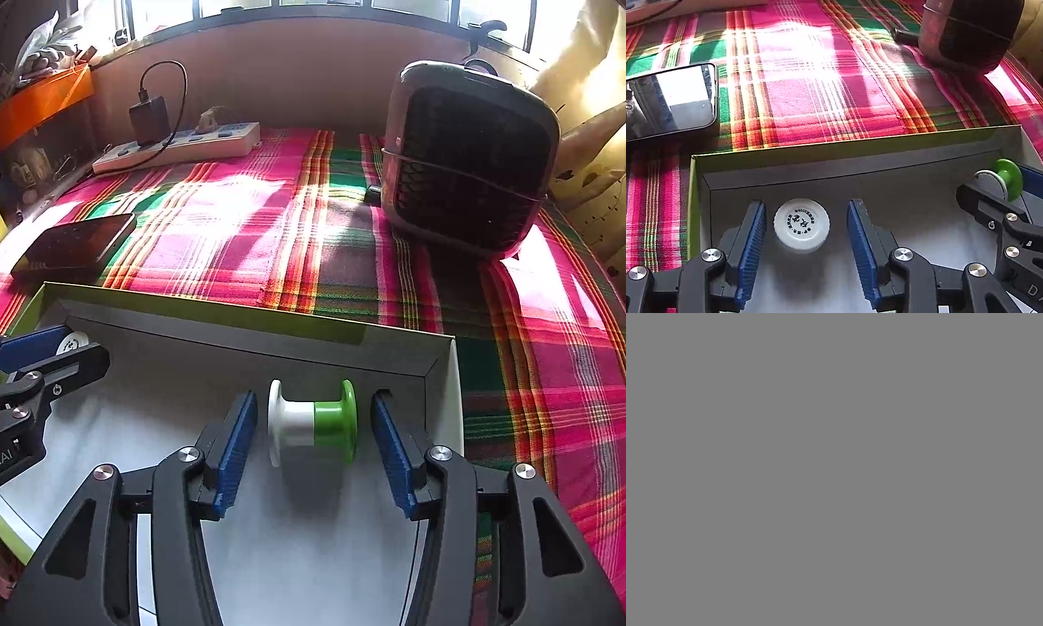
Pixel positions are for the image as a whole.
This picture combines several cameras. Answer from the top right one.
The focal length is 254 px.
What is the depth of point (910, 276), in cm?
6.6
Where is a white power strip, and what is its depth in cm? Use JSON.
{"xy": [713, 0], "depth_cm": 27.2}
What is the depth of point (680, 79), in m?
0.179
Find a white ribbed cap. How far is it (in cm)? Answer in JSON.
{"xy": [802, 224], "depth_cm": 11.6}
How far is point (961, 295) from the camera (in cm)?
6.0
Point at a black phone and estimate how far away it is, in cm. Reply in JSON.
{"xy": [637, 110], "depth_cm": 15.7}
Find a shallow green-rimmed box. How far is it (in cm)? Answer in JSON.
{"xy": [847, 147], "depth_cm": 13.0}
